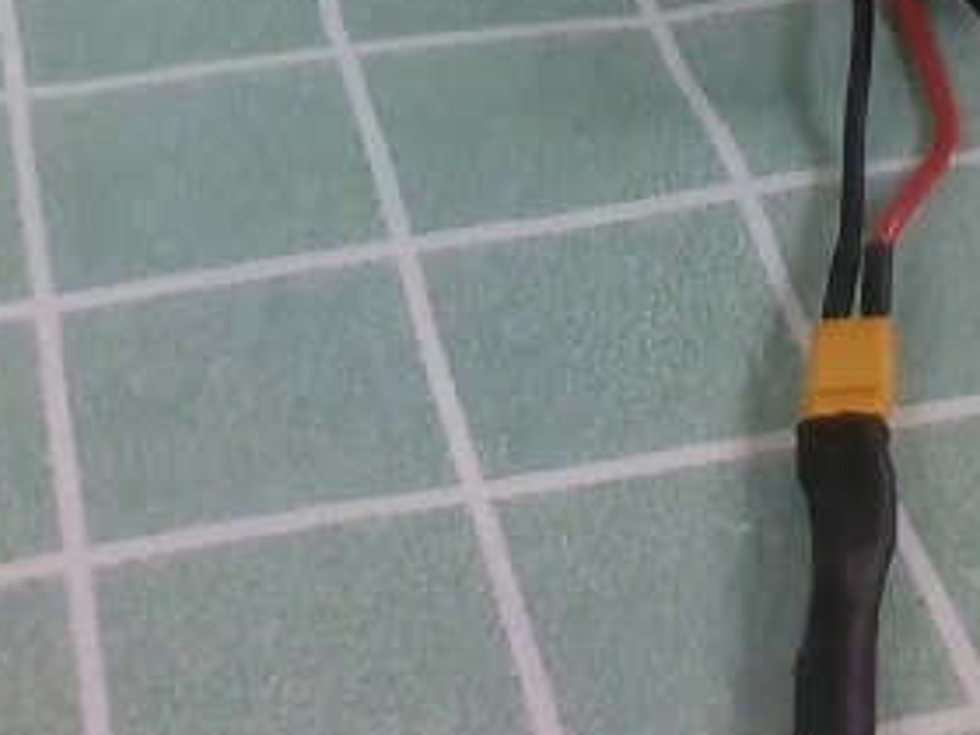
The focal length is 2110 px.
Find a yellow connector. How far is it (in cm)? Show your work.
Position in the image: (855, 372)
Edges: (806, 367), (894, 367)
Apparent size = 894 - 806 = 88 px
True size ≈ 1.0 cm
Distance = focal length × true size / apparent size = 2110 × 1.0 / 88 = 24.0 cm
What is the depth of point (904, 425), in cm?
26.1
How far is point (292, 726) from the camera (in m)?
0.234
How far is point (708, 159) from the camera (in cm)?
29.6
